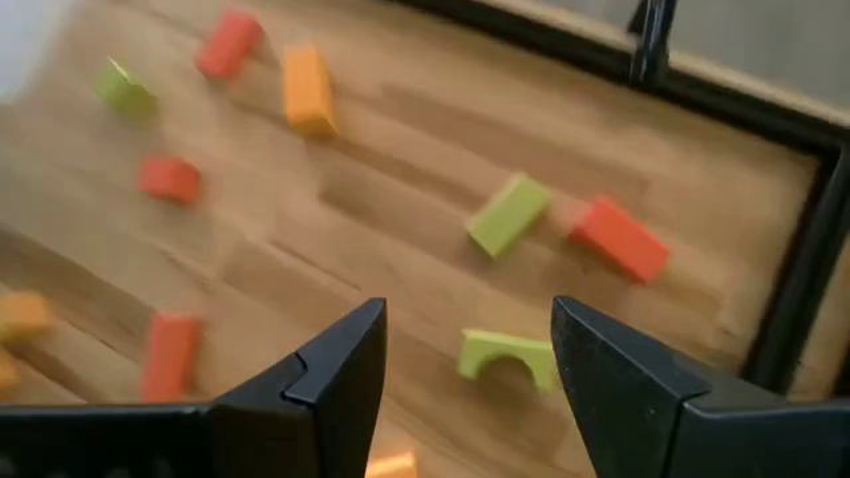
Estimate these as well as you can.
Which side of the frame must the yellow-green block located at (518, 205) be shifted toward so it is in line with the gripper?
left
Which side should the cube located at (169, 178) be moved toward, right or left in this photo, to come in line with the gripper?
right
